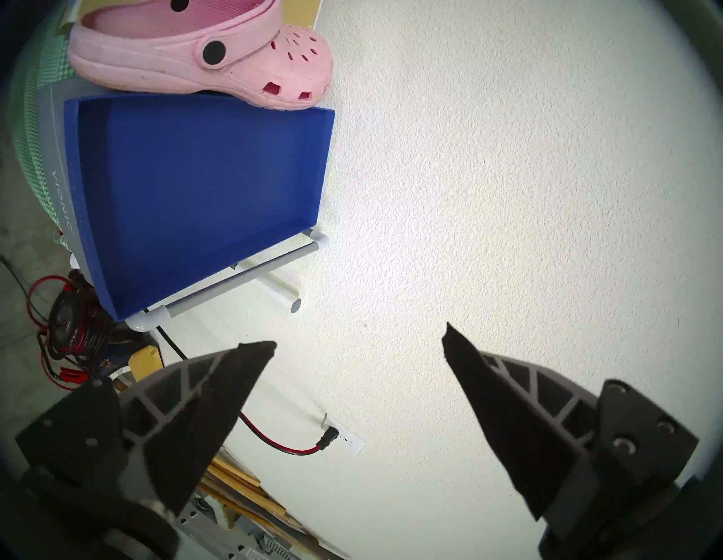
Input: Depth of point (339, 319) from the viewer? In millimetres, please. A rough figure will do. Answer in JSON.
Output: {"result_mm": 512}
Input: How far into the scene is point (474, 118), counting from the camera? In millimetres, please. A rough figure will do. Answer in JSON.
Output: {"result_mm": 303}
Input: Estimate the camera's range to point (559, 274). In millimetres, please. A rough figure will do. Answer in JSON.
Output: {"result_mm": 310}
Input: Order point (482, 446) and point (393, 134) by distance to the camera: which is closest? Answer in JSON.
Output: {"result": "point (393, 134)"}
